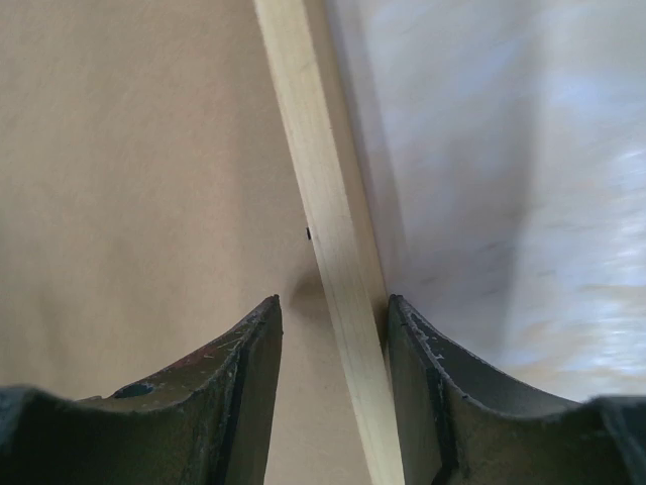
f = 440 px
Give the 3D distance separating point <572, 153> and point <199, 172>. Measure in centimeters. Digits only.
12.9
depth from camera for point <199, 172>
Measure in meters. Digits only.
0.171
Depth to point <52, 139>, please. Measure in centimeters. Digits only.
20.6
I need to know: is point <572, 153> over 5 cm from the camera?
yes
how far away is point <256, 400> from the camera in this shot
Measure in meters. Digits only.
0.101
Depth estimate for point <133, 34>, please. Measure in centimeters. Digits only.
16.7
